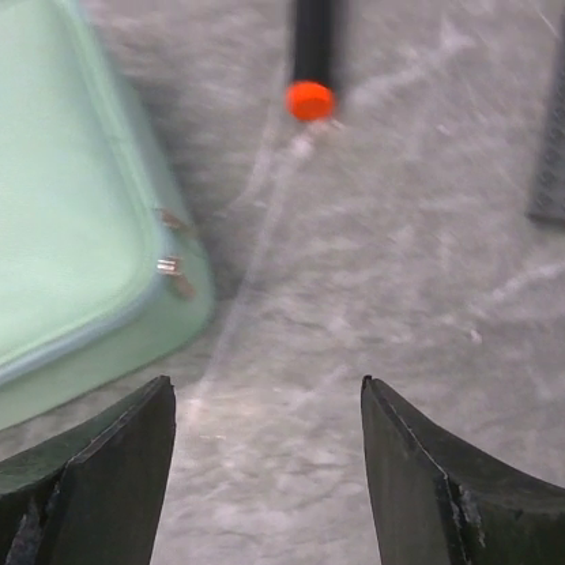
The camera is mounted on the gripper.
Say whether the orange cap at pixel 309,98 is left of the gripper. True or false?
false
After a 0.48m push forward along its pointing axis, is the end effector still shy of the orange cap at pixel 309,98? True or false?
false
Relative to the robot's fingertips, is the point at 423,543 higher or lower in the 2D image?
lower
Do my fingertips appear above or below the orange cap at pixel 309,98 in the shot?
below
